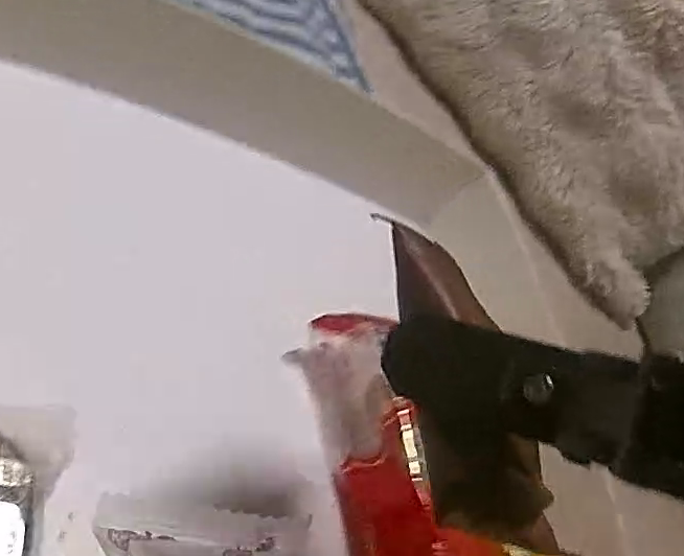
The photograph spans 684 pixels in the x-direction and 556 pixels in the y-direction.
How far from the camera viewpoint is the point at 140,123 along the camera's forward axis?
1.009ft

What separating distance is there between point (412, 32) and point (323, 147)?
0.881 feet

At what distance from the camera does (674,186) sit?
575 mm

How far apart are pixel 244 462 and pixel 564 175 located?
0.41 meters

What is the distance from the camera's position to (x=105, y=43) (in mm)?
289

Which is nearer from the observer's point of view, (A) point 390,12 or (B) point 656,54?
(B) point 656,54

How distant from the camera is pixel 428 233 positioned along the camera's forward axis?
1.399 ft

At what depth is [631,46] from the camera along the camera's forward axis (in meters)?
0.54

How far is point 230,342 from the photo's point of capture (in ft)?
0.89

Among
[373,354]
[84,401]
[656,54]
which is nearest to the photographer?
[84,401]

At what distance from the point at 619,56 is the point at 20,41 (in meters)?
0.43

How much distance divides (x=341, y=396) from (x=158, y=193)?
4.01 inches

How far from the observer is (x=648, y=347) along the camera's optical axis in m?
0.67

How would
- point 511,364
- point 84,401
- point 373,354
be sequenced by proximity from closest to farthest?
point 511,364 → point 84,401 → point 373,354

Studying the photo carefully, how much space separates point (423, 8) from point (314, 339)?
1.240ft

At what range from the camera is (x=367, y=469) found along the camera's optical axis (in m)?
0.26

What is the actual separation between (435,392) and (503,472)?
3.4 cm

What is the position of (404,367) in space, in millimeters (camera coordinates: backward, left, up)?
(-137, -11, -15)

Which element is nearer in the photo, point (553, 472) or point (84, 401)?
point (84, 401)

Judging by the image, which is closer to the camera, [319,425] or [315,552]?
[315,552]

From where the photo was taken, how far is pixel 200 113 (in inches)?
12.96

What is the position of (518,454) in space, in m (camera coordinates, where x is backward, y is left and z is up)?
(-0.158, -0.037, -0.035)

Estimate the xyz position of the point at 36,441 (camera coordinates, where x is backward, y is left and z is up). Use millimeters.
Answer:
(-194, 81, -42)
